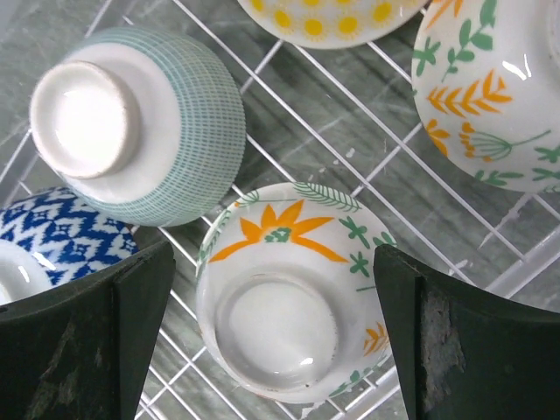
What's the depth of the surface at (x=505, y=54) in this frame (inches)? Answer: 4.9 in
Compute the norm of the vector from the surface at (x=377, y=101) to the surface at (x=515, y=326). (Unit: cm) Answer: 18.3 cm
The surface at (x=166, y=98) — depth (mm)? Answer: 152 mm
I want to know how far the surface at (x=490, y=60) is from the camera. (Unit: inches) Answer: 5.0 in
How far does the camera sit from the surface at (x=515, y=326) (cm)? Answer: 6.0 cm
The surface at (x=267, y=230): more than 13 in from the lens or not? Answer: no
